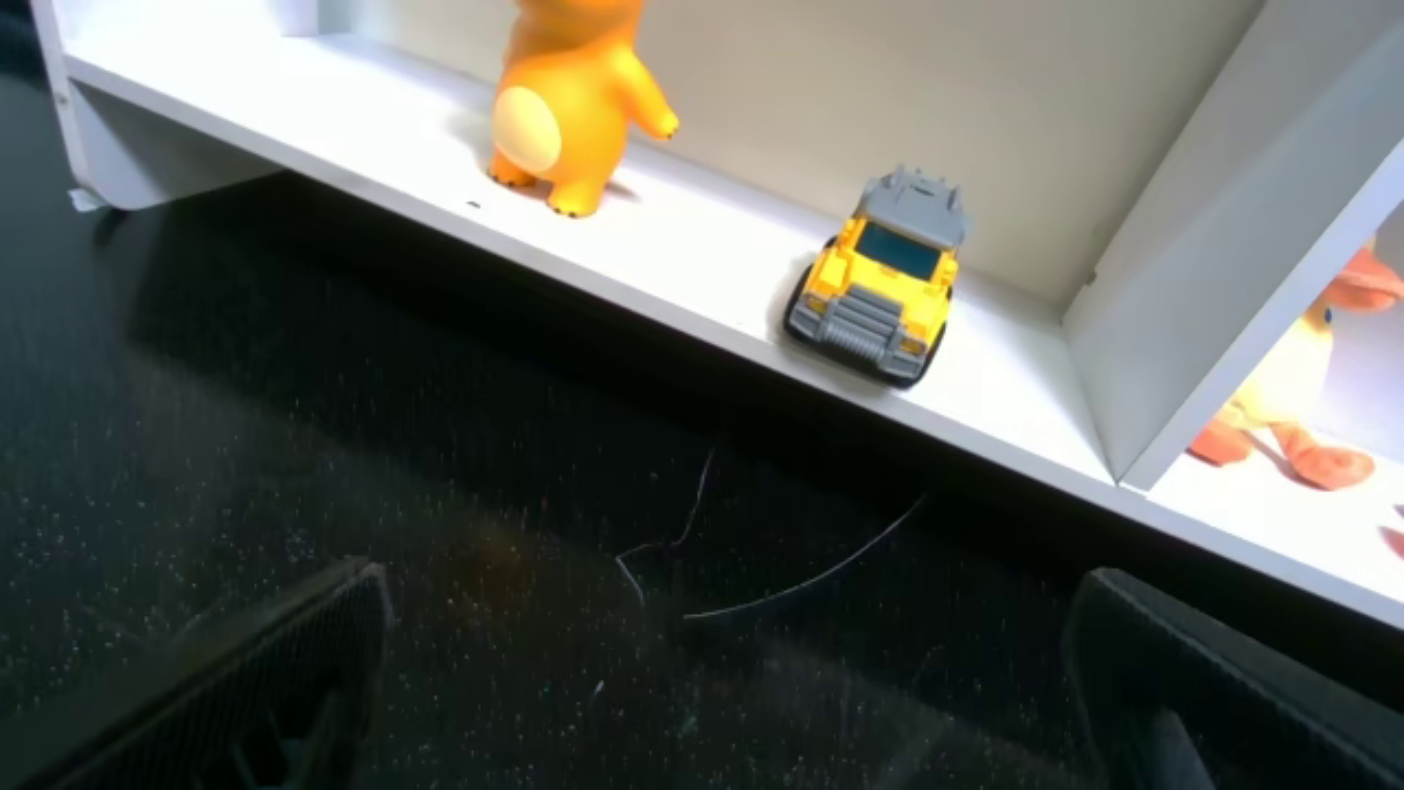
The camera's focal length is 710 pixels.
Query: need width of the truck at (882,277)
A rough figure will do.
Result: 5 cm
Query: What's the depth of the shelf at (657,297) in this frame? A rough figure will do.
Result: 31 cm
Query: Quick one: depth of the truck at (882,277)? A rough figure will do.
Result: 28 cm
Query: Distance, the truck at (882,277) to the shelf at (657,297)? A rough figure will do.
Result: 10 cm
